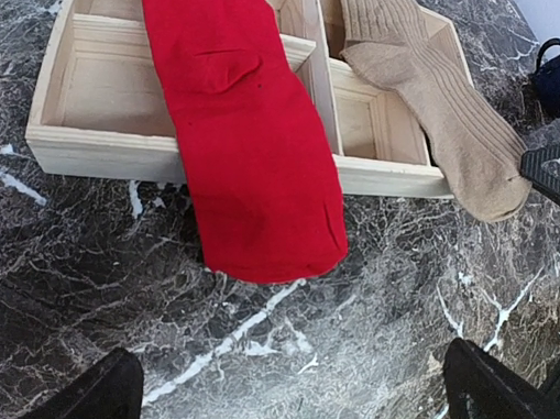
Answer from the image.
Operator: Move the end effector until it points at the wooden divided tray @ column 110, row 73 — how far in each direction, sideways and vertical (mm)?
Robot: Left: 113 mm and up: 53 mm.
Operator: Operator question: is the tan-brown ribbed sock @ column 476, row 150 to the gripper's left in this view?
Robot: Nope.
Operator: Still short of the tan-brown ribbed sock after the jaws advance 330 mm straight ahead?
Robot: Nope.
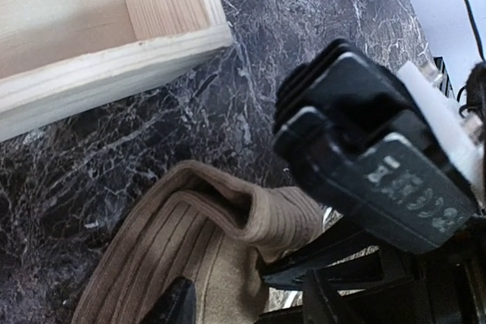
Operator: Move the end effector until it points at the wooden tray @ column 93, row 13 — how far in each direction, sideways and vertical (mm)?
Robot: Left: 65 mm and up: 86 mm.
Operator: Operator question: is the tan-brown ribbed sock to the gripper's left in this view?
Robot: Yep.
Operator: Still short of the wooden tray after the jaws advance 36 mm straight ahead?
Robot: Yep.
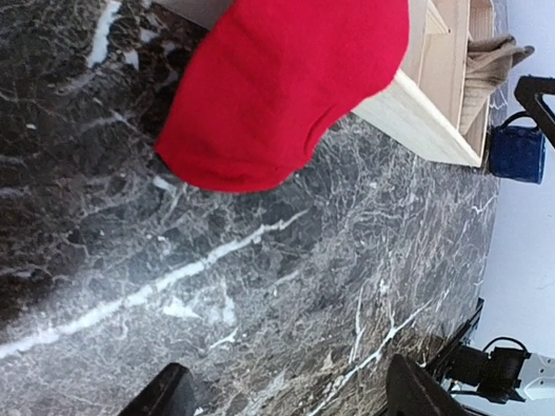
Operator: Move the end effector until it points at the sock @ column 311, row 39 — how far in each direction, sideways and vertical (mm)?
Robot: Right: 7 mm and up: 83 mm.
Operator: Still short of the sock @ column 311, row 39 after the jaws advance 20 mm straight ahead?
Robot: Yep.
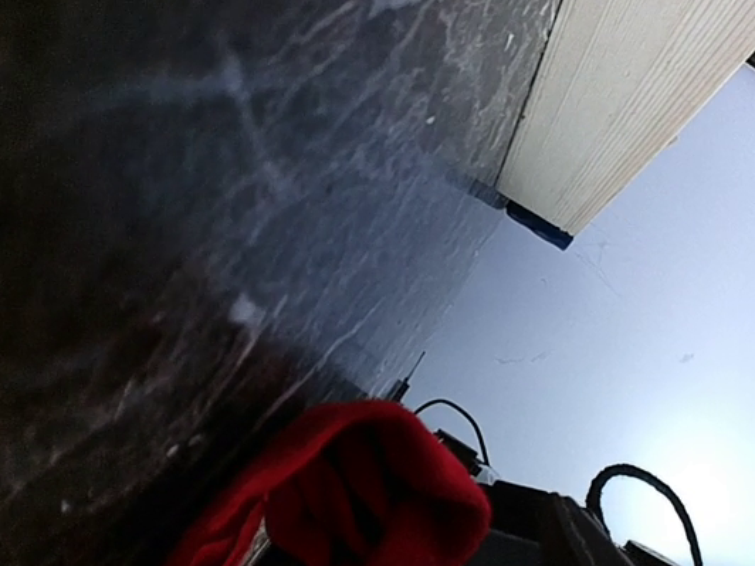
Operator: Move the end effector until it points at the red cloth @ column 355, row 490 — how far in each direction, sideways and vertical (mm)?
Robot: Left: 18 mm and up: 2 mm.
